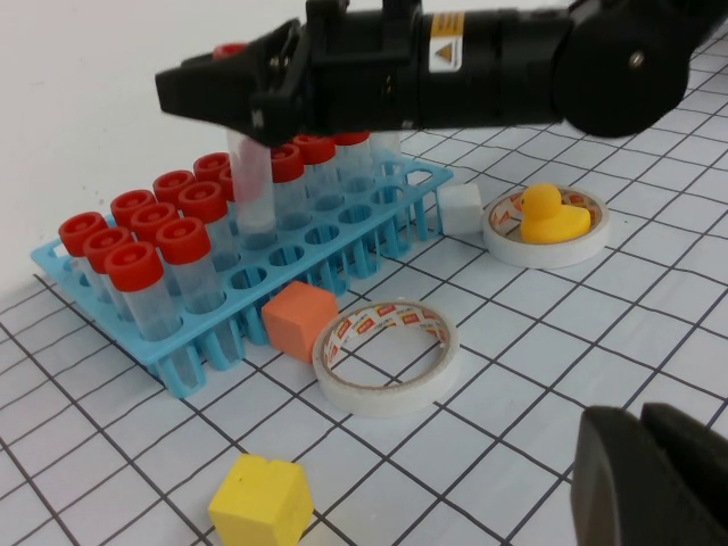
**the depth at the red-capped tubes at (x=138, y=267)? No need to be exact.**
about 38 centimetres

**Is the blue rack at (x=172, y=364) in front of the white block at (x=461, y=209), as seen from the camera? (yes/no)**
yes

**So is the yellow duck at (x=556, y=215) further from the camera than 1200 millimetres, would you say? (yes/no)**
no

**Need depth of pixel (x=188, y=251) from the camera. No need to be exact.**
about 40 centimetres

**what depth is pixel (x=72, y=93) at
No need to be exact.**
about 58 centimetres

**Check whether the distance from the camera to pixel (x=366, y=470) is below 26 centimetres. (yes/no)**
no

